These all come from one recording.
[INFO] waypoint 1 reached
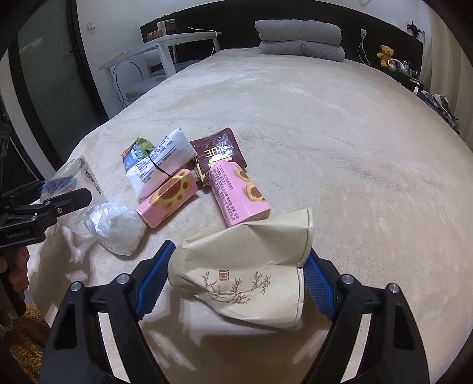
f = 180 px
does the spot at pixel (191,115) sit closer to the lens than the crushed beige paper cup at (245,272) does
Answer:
No.
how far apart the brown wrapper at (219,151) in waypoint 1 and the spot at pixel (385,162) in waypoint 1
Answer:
Best guess: 21.6 cm.
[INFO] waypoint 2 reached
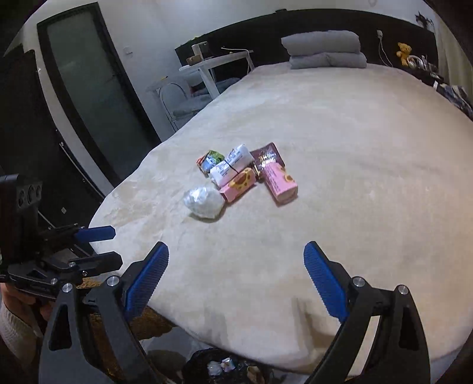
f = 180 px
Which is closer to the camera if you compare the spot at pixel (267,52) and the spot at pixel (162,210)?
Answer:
That's the spot at pixel (162,210).
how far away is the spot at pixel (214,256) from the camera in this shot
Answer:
I'd estimate 23.3 cm.
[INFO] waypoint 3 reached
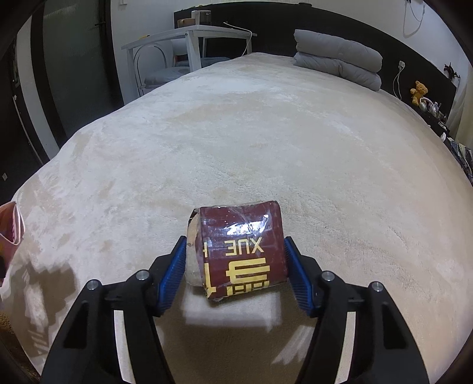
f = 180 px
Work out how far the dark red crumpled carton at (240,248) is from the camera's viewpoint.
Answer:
I'd estimate 10.0 cm.
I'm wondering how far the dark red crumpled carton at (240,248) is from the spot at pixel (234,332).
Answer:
roughly 6.0 cm
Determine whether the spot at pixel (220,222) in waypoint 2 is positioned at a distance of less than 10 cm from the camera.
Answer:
No.
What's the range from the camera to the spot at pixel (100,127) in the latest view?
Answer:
Approximately 25.7 cm.
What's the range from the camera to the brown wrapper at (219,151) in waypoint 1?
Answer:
The depth is 18.7 cm.
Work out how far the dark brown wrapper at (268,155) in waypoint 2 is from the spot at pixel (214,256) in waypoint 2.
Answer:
Straight line: 18.8 cm.
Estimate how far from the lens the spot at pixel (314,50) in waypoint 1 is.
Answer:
I'd say 85.5 cm.
